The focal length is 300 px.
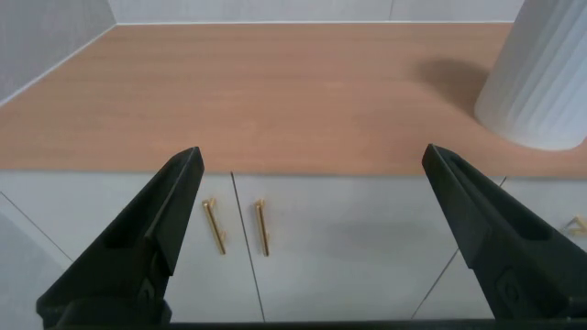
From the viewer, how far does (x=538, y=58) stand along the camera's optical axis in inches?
14.34

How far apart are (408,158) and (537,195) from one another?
222 mm

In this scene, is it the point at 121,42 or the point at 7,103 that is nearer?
the point at 7,103

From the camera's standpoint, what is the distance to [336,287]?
725 mm

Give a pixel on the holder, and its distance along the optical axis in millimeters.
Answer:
(541,78), 370 millimeters

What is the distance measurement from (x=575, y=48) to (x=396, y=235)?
0.350 meters

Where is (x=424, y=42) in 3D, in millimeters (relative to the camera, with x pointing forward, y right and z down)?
(730, 322, -312)

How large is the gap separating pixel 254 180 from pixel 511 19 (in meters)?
0.884

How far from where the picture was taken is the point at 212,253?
58.7cm

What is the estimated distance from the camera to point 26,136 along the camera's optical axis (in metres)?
0.459

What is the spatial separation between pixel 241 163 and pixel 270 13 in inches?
23.17

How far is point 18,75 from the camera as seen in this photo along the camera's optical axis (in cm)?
56.6

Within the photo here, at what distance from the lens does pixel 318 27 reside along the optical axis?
80.7 cm

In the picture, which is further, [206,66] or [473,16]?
[473,16]

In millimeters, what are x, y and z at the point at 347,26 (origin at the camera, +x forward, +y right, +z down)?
(814, 148, -392)

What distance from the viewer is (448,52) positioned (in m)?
0.680

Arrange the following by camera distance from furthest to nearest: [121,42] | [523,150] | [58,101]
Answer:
[121,42] > [58,101] > [523,150]

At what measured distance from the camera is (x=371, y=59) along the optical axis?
652 millimetres
